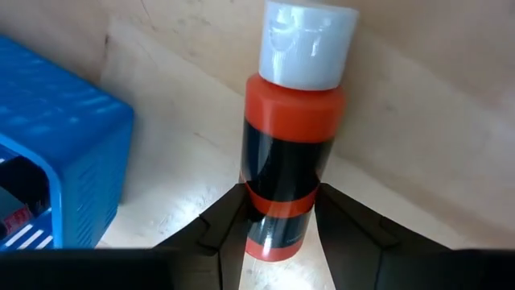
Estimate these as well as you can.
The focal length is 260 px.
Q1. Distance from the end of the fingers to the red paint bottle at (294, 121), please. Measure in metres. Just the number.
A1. 0.046

